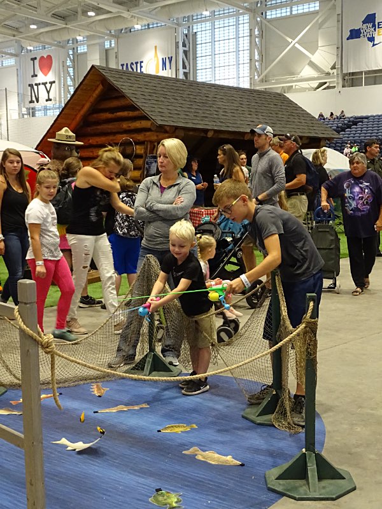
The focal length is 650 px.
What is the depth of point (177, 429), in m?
3.740
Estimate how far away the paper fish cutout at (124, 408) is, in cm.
409.8
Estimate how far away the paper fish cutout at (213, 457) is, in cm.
332.6
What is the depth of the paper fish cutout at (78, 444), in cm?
346.7
